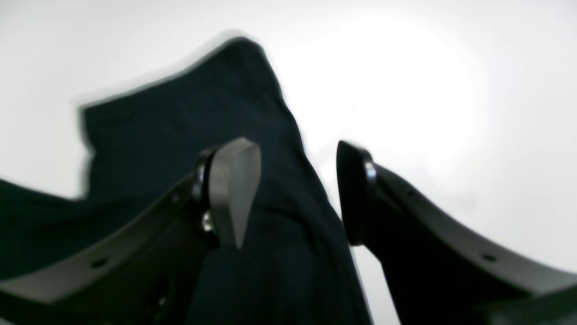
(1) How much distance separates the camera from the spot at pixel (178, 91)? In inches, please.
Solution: 9.6 inches.
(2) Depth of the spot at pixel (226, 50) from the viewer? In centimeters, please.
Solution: 25.0 centimeters.
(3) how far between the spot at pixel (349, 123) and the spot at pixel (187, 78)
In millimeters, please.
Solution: 166 millimeters.
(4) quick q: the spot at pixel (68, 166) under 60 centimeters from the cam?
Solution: Yes.
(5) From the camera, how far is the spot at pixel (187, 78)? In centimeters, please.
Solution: 24.7 centimeters.
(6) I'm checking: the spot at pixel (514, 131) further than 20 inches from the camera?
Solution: No.
